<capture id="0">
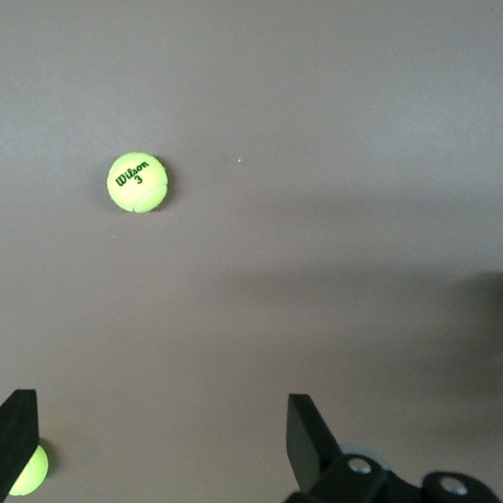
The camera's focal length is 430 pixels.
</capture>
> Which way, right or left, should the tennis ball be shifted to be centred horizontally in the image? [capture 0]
Right.
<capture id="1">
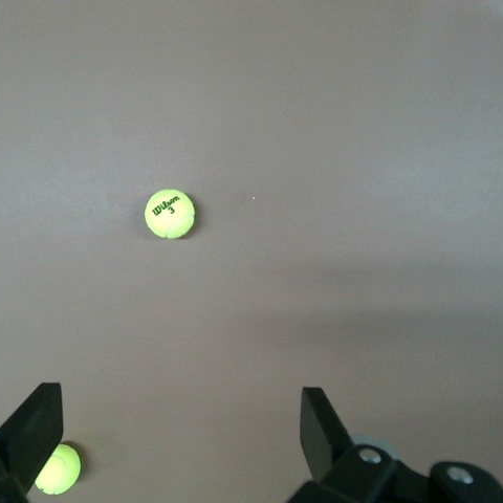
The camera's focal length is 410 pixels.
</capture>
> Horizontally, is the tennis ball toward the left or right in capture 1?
Left.
